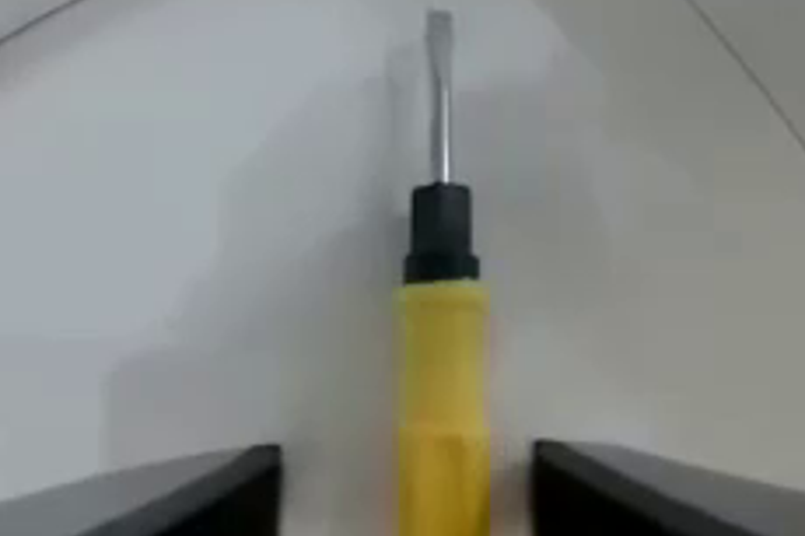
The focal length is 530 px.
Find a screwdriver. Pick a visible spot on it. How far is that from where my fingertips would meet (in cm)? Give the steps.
Where the fingertips would meet: pixel (456, 438), depth ~ 11.0 cm
Screwdriver: pixel (439, 460), depth ~ 10.5 cm
Forward = object depth - fingertip depth = 10.5 - 11.0 = -0.5 cm
Right of the fingertips ~ -0.4 cm
Down from the fingertips ~ 0.3 cm
Total distance = sqrt(forward**2 + right**2 + down**2) = sqrt((-0.5)**2 + (-0.4)**2 + 0.3**2) = 0.7 cm
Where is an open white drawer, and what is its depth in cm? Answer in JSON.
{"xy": [12, 117], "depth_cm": 12.1}
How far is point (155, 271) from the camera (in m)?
0.115
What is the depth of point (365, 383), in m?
0.113
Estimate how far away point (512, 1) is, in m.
0.147
